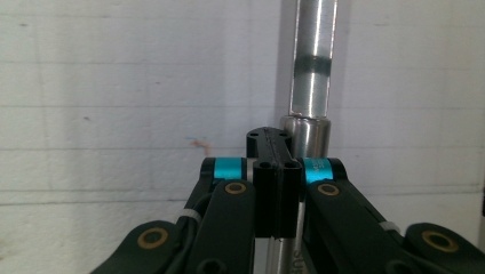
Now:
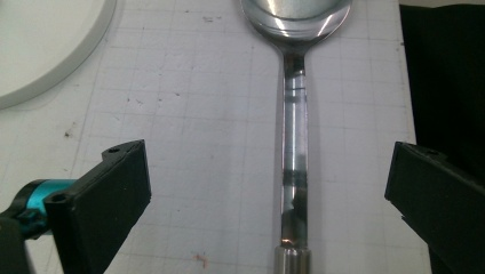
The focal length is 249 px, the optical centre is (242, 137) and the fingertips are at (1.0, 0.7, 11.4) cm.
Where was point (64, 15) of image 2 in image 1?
out of view
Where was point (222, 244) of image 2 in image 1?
[227, 125]
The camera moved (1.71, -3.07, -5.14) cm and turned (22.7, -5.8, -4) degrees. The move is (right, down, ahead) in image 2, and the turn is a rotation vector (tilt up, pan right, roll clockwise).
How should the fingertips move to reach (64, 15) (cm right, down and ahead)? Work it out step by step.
Same point in image 1: out of view, so can't triangulate
Depth by eye ≈ 20.5 cm
Right of the camera ≈ -14.8 cm
Down from the camera ≈ -10.2 cm
From the fingertips = (right, down, depth) - fingertips = (-14.8, -10.2, 20.5) - (1.0, 0.7, 11.4) = (-15.8, -10.9, 9.1) cm
If I closed now, would that point be between the fingertips? no
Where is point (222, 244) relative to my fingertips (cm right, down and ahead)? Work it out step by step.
Same point in image 1: (227, 125)
Lens distortion: small
With the camera's turn undone = (227, 125) rotated by (-22.7, 5.8, 4) degrees = (250, 227)
Parallax in x = 250 - 222 = 28 px
Pixels from centre = 250 - 242 = 8 px
Depth = (focal length * move right - pixels from centre * move ahead) / parallax = (249 * 1.71 - 8 * (-5.14)) / 28 = (425.79 - (-41.12)) / 28 = 466.91 / 28 = 16.7 cm
Right of the camera = (x - centre x) * depth / focal length = (222 - 242) * 16.7 / 249 = -1.3 cm
Down from the camera = (y - centre y) * depth / focal length = (244 - 137) * 16.7 / 249 = 7.2 cm
From the fingertips = (right, down, depth) - fingertips = (-1.3, 7.2, 16.7) - (1.0, 0.7, 11.4) = (-2.3, 6.5, 5.3) cm
If I closed now, would that point be between the fingertips? no
